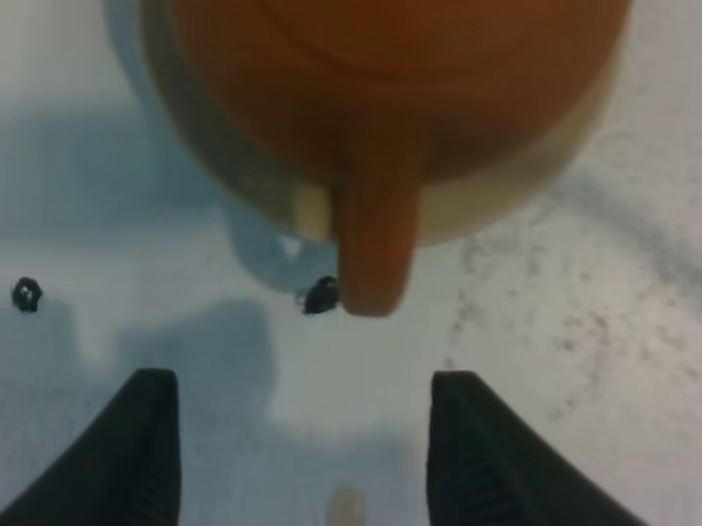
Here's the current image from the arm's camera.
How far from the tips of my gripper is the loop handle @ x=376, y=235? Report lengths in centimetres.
3.5
